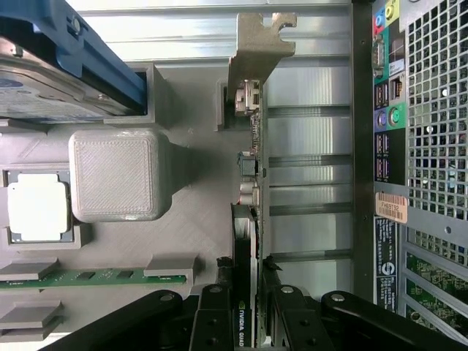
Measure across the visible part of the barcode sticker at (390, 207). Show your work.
Physical size ≈ 1.8 cm
Edges: (389, 219), (393, 194)
Size in the image = sqrt((393 - 389)^2 + (219 - 194)^2) = 25 px
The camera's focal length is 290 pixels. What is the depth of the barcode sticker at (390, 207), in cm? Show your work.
Distance from the camera = focal length * physical size / size in the image = 290 * 1.8 / 25 = 20.9 cm
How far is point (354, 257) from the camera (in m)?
0.229
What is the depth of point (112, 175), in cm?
8.6
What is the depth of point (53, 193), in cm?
20.9
